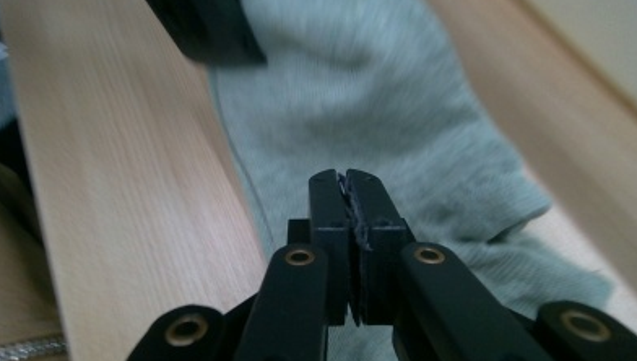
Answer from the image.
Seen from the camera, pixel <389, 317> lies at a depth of 69 millimetres.
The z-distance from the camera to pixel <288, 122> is 112 millimetres.
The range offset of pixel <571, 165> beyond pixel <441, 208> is 23 millimetres.
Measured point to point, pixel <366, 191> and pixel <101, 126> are 132 millimetres apart.
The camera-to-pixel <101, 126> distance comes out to 151 millimetres.
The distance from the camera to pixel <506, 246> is 102 millimetres.
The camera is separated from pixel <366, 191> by 76 millimetres.
